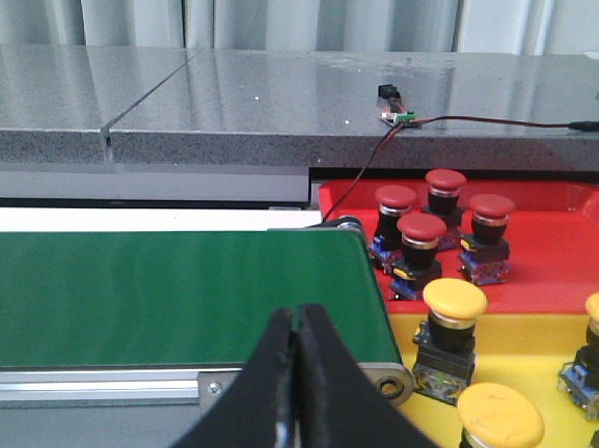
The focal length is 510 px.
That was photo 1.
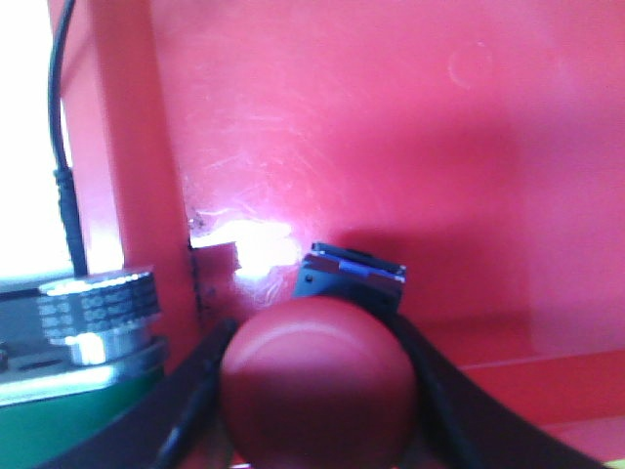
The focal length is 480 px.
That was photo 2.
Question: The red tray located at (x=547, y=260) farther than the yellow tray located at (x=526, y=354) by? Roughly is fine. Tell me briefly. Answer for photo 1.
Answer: About 12 centimetres further away.

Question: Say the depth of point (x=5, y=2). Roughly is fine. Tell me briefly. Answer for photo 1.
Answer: About 115 centimetres from the camera.

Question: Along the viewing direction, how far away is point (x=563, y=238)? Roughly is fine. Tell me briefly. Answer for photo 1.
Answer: Looks like 54 centimetres.

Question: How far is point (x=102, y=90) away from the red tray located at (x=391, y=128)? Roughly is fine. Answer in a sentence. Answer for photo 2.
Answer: It's about 10 centimetres.

